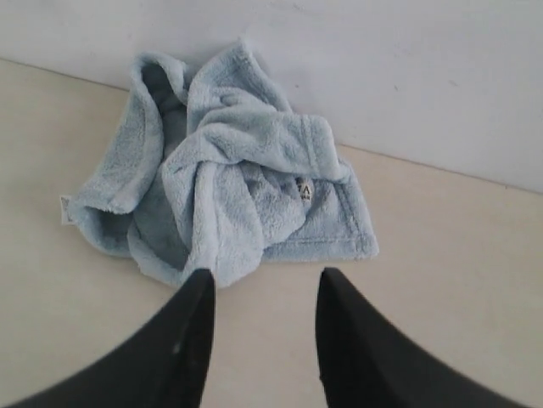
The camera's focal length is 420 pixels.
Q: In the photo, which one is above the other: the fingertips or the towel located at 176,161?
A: In the photo, the towel located at 176,161 is above the fingertips.
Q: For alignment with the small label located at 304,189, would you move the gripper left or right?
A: Right, judging by the image.
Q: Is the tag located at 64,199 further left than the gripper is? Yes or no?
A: Yes.
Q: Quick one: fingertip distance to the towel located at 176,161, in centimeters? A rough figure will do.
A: Estimated at 25 centimeters.
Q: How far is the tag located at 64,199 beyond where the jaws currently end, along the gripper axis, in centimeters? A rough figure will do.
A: About 29 centimeters, forward only.
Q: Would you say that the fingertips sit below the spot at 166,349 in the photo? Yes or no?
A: No.
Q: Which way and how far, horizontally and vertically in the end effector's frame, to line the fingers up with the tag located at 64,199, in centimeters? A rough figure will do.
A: Aligning the claw with the tag located at 64,199 in gripper coordinates takes 20 centimeters to the left and 9 centimeters down.
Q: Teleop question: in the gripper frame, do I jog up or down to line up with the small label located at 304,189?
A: You'd move down.
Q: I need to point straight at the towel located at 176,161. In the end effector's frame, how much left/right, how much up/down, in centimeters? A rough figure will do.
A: It's 8 centimeters to the left and 3 centimeters down.
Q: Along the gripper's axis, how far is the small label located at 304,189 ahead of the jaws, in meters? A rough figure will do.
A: Approximately 0.29 meters.
